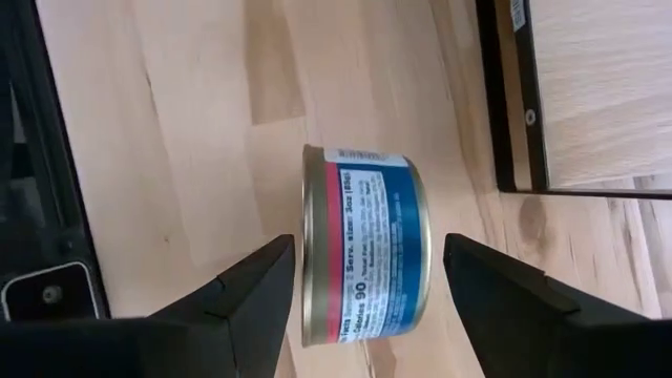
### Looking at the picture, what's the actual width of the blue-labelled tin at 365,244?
4.3 cm

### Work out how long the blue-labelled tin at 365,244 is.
7.0 cm

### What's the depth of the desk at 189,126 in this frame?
19.0 cm

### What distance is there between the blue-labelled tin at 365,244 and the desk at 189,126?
13.3 cm

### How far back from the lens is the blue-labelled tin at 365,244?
11.2 cm

